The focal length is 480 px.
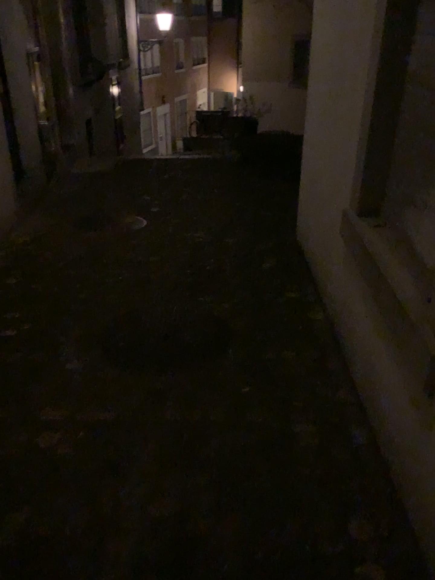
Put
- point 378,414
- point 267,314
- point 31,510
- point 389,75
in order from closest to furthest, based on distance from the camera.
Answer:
point 31,510 → point 378,414 → point 389,75 → point 267,314

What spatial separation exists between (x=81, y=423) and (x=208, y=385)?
59 cm

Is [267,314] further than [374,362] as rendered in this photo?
Yes

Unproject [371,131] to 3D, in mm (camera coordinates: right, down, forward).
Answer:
(661, -649, 2041)

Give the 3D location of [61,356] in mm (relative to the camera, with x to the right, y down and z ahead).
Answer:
(-795, 368, 2449)

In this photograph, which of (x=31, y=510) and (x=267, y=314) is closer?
(x=31, y=510)

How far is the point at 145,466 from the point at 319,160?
7.01ft

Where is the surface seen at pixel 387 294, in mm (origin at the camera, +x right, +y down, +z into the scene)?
(588, 37, 1647)

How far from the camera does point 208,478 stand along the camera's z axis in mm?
1702

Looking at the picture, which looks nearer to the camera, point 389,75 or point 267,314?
point 389,75

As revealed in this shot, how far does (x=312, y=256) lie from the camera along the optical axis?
3168mm

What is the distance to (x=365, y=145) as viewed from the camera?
2.08 meters

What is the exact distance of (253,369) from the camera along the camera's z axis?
2.35 meters

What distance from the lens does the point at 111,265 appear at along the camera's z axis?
3527mm

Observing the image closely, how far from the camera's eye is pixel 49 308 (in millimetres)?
2879

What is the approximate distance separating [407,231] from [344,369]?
0.79m

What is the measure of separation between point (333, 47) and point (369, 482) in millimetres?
2279

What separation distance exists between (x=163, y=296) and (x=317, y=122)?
4.84 ft

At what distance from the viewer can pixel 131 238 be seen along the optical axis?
13.6ft

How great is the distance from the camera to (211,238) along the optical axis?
13.7 ft

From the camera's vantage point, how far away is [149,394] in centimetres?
217

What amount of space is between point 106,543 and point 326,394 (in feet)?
3.66

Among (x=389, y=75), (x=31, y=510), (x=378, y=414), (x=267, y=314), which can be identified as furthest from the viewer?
(x=267, y=314)
